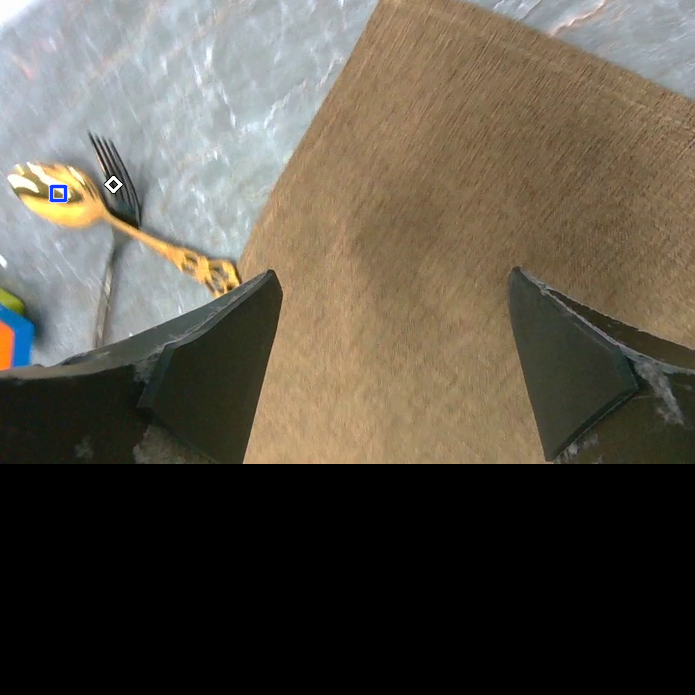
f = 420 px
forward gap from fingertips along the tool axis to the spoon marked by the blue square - 87 mm
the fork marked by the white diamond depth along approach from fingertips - 92 mm
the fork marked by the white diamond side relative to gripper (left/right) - Left
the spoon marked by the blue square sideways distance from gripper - Left by 194 mm
